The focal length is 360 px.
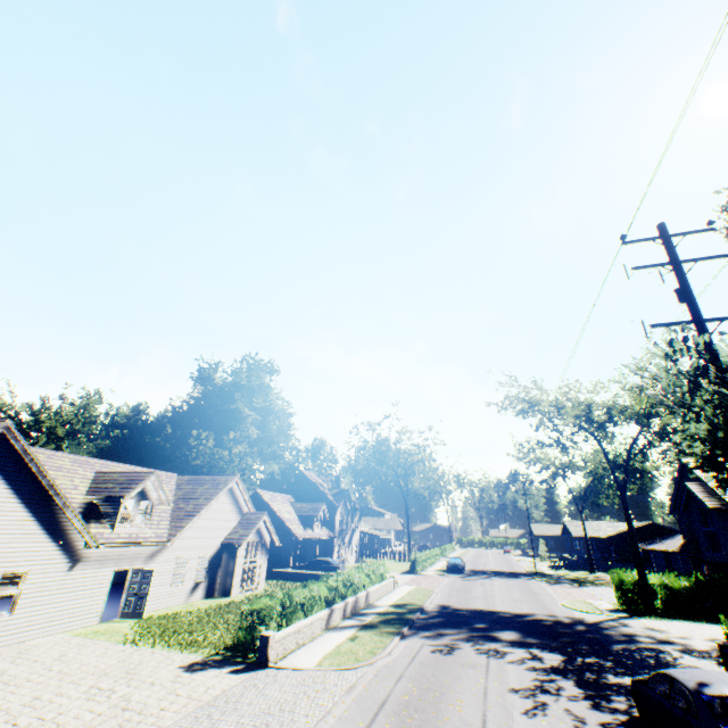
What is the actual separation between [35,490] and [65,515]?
5.89 feet

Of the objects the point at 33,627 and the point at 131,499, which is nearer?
the point at 33,627

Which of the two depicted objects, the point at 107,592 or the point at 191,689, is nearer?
the point at 191,689

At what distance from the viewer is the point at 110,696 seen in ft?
33.1

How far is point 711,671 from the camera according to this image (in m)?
8.55

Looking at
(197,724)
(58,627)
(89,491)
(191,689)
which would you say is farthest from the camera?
(89,491)

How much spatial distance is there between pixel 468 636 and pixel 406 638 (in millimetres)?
3045

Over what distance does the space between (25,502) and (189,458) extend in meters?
51.2

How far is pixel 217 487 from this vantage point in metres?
25.7

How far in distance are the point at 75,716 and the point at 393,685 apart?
27.9ft

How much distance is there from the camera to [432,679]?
471 inches

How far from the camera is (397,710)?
9836 millimetres

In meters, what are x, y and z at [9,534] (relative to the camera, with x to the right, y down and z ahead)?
(-13.75, 6.60, 14.12)

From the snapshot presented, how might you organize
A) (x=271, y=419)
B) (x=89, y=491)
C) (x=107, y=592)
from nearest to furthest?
(x=107, y=592), (x=89, y=491), (x=271, y=419)

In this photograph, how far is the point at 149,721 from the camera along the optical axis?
29.2 feet

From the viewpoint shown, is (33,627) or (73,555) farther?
(73,555)

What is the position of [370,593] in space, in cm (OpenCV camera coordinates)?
(41, 1503, 2388)

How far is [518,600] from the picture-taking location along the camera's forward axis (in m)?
26.9

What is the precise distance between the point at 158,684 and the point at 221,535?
15109 millimetres

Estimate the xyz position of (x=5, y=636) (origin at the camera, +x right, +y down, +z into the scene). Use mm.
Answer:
(-13518, 10262, 13711)

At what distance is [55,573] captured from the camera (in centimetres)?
1548

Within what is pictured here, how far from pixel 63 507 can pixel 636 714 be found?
2154cm

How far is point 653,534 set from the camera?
174 ft
